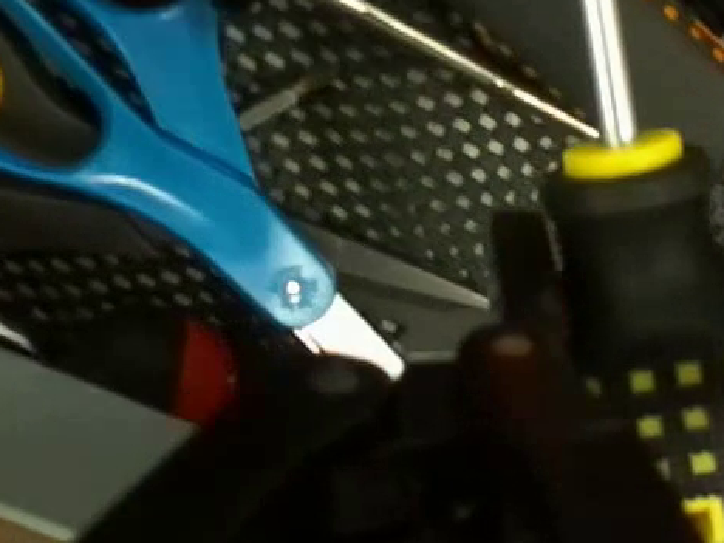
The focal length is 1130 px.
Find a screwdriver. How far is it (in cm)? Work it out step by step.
Position in the image: (655, 299)
Endpoints: (550, 221), (711, 185)
Apparent size = sqrt((711 - 550)^2 + (221 - 185)^2) = 165 px
Actual size: about 2.2 cm
Distance = focal length * actual size / apparent size = 1130 * 2.2 / 165 = 15.1 cm
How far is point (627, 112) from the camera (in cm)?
15.3
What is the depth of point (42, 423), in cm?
18.9
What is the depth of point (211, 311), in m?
0.25
